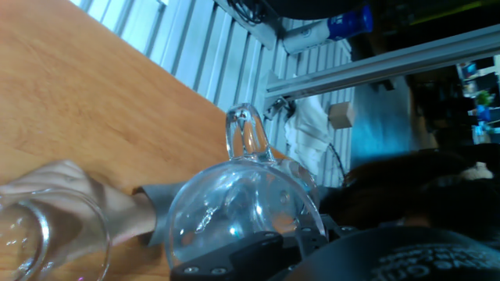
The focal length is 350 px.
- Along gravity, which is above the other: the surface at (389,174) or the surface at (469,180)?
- Of the surface at (389,174) and the surface at (469,180), the surface at (469,180) is higher.
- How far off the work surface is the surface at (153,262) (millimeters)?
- Measured up from the work surface, the surface at (153,262) is at 0 millimetres.
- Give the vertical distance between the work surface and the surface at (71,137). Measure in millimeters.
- Relative to the work surface, the height of the surface at (71,137) is 0 millimetres.
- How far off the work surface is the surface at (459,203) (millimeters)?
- The surface at (459,203) is 299 millimetres above the work surface.
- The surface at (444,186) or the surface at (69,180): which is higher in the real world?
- The one that's higher is the surface at (444,186).
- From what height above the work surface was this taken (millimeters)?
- The camera is 359 millimetres above the work surface.
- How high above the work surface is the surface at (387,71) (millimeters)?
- The surface at (387,71) is 229 millimetres above the work surface.
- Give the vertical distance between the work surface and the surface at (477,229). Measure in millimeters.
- The surface at (477,229) is 318 millimetres above the work surface.
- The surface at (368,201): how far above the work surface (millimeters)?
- Relative to the work surface, the height of the surface at (368,201) is 153 millimetres.
